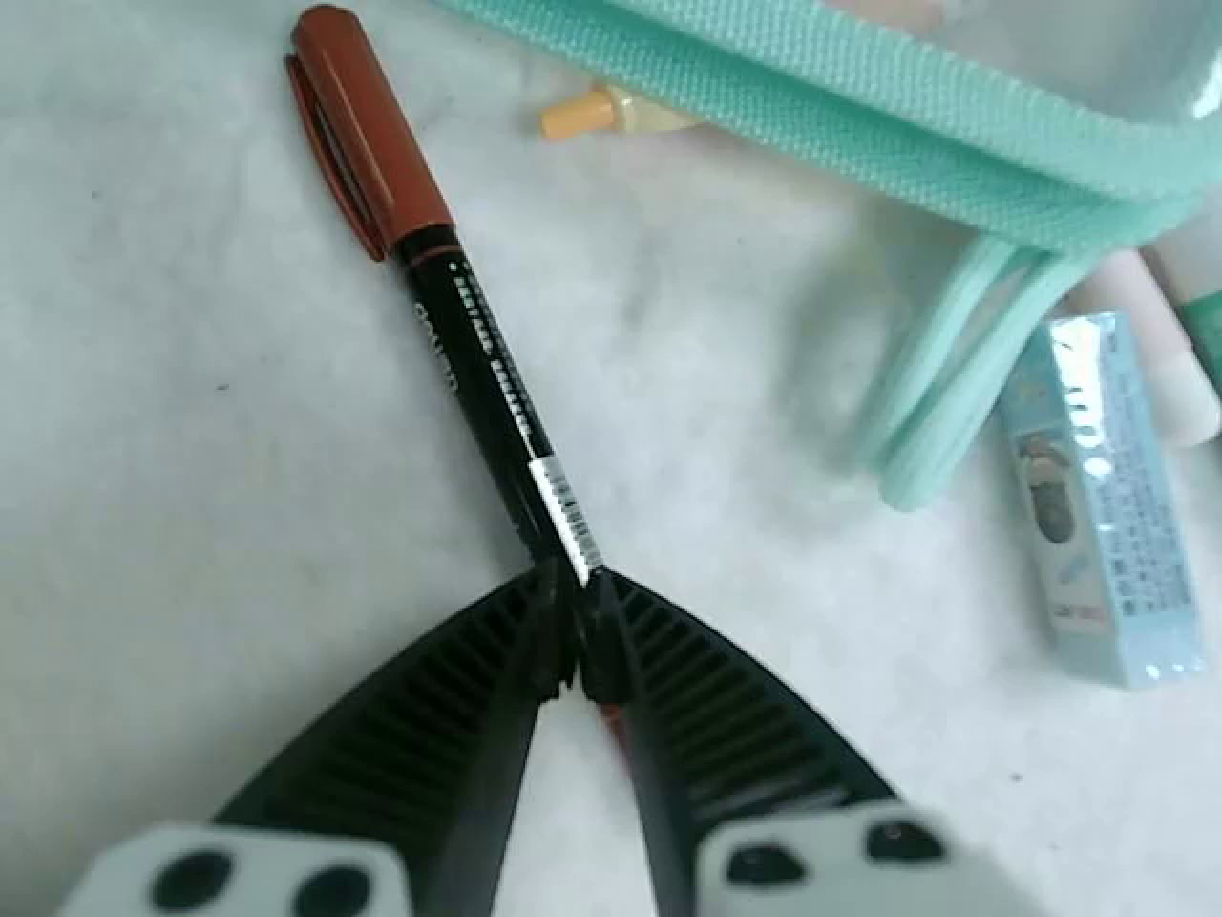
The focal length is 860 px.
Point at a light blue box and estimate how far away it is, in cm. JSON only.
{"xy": [1075, 405], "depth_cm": 13.6}
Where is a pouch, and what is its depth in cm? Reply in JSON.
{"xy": [1054, 125], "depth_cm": 11.4}
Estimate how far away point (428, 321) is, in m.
0.136
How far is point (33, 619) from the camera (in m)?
0.129
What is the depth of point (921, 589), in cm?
14.5
